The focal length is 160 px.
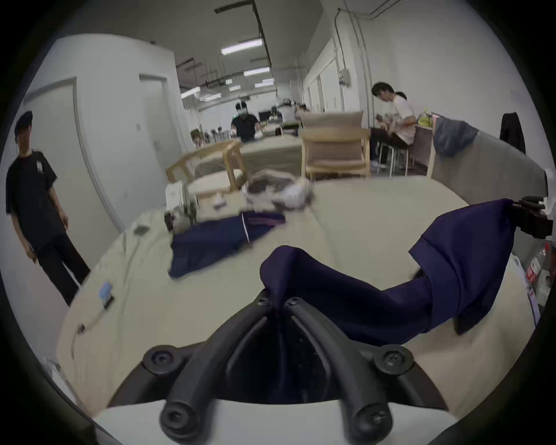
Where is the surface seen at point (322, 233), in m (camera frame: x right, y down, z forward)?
(0.129, 0.030, 0.468)

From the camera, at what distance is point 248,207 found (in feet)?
2.229

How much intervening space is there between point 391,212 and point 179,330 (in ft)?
2.351

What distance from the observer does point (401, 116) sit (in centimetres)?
119.7

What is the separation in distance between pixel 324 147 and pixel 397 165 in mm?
1784

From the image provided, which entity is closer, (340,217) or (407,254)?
(407,254)

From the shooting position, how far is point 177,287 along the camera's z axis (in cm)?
37.3

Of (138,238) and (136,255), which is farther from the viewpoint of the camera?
(138,238)

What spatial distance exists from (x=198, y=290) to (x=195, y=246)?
0.432 ft

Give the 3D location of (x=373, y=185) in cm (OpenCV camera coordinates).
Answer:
(45.3, -18.0, 68.3)

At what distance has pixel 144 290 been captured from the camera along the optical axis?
36.7cm

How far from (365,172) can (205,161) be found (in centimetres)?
163.0

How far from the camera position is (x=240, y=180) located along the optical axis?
1.146m

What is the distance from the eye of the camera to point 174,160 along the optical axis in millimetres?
2446

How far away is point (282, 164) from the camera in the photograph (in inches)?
69.15

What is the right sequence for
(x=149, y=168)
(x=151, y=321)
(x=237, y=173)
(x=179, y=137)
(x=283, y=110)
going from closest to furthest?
(x=151, y=321) → (x=237, y=173) → (x=149, y=168) → (x=179, y=137) → (x=283, y=110)

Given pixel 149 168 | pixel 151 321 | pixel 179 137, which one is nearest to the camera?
pixel 151 321

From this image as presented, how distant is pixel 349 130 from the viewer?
2.859 ft

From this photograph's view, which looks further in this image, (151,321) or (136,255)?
(136,255)

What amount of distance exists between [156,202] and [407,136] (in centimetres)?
330.5

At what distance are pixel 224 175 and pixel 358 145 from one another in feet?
3.410

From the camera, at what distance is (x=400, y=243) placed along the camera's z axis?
0.377 metres

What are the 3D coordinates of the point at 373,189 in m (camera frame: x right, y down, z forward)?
(0.428, -0.149, 0.648)
